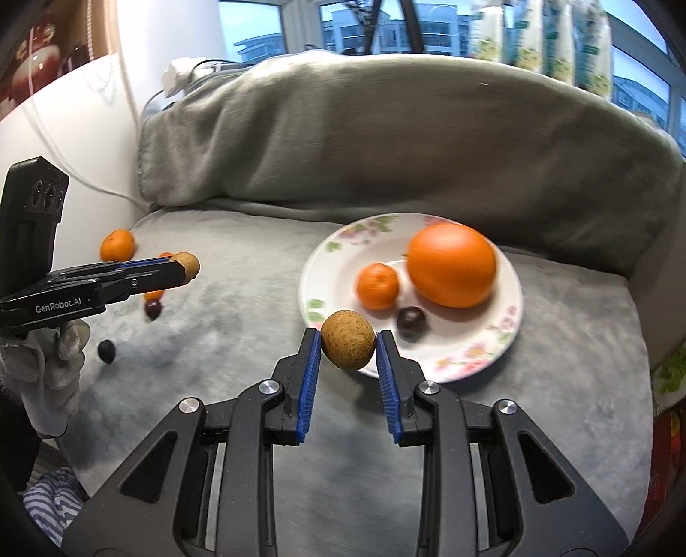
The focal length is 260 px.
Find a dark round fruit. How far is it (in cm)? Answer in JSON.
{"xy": [410, 319], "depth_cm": 18.5}
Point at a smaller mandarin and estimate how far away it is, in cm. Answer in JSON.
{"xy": [377, 286], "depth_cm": 19.9}
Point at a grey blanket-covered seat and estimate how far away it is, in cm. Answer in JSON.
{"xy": [240, 265], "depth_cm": 28.2}
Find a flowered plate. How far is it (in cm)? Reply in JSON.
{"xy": [339, 265], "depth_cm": 23.7}
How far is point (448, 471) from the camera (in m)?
0.04
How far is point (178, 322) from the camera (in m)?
0.23
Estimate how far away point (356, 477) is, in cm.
12.5
